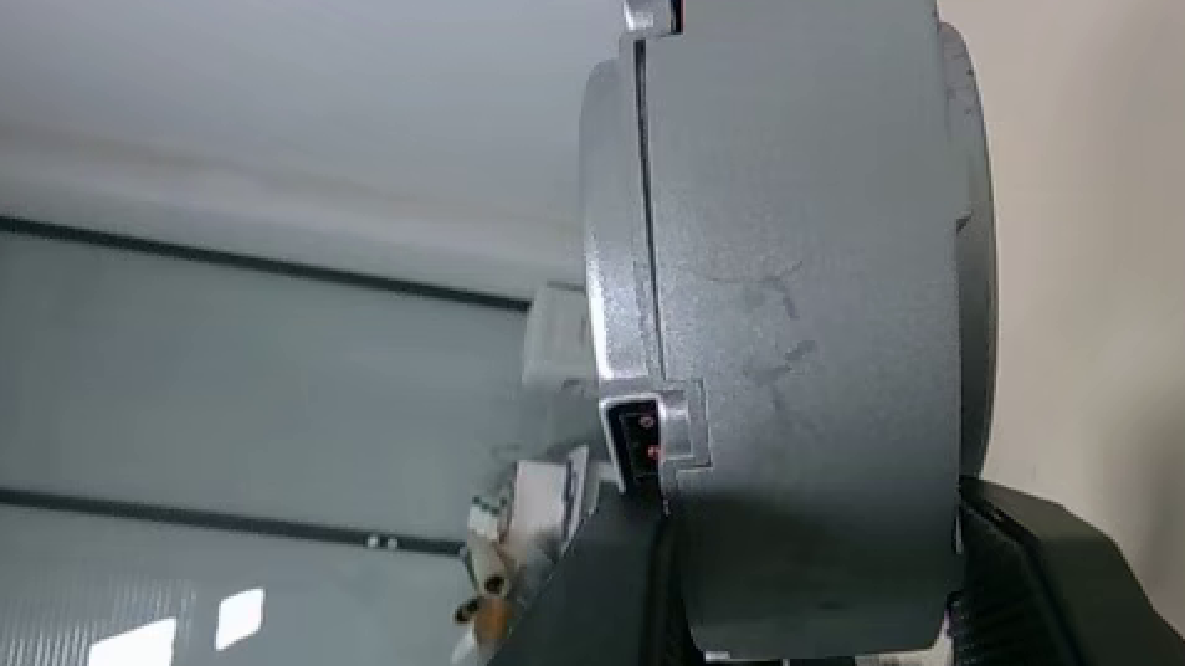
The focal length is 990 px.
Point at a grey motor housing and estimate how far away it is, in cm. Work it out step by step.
Pixel: (786, 187)
Edge pixels: (586, 268), (993, 245)
Size in the image = sqrt((993 - 586)^2 + (268 - 245)^2) = 408 px
Physical size: about 3.6 cm
Depth = focal length * physical size / size in the image = 990 * 3.6 / 408 = 8.7 cm
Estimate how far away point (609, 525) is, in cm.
8.2
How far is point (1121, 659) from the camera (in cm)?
6.6
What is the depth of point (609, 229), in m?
0.085
